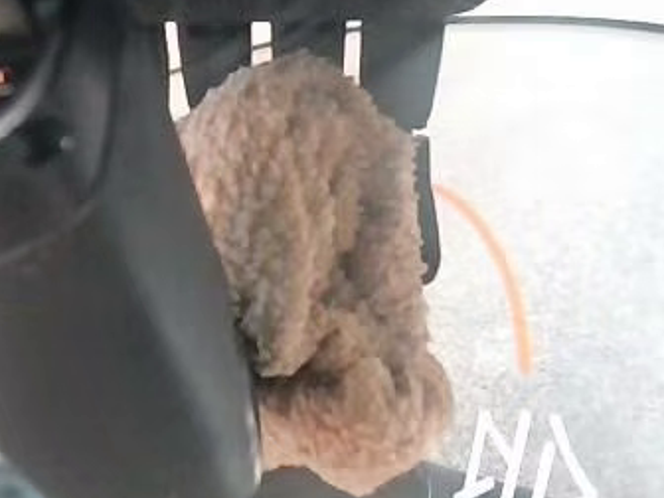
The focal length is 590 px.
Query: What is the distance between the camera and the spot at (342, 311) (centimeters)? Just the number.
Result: 8
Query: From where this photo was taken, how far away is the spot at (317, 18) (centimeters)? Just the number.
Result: 6
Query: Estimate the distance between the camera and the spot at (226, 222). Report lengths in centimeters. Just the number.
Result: 7
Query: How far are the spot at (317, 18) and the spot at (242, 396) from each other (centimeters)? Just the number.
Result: 4
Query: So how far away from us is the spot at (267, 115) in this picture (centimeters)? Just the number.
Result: 7
